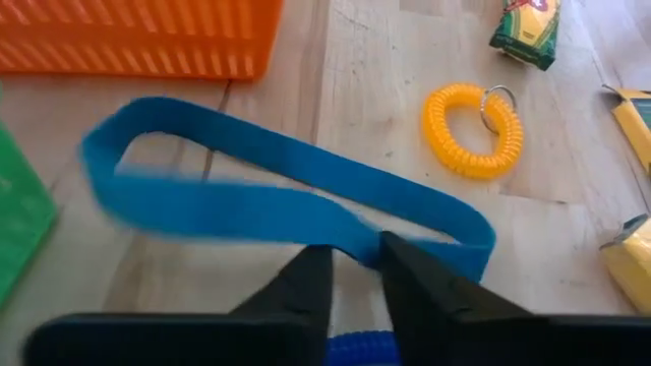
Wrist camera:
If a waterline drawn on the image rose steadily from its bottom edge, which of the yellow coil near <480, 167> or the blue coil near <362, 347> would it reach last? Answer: the yellow coil
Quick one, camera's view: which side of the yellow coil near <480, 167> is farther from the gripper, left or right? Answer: right
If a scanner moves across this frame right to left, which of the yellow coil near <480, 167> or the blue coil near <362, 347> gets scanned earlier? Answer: the yellow coil
